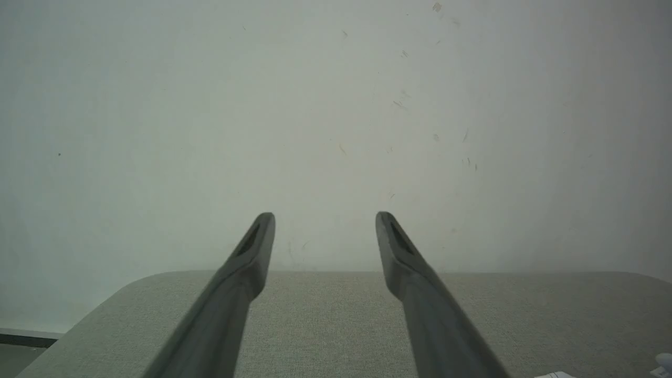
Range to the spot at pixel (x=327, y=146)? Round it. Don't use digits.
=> Fifty-six centimetres.
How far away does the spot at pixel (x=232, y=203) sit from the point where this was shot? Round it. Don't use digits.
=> Fifty-nine centimetres.
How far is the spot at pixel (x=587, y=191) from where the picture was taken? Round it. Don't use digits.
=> Fifty-eight centimetres.
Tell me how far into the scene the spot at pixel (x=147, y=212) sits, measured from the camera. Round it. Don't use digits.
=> Sixty centimetres.
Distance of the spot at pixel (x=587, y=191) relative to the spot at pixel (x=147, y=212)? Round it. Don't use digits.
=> One hundred three centimetres.
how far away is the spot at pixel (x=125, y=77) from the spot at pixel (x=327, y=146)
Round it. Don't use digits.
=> Forty-four centimetres.
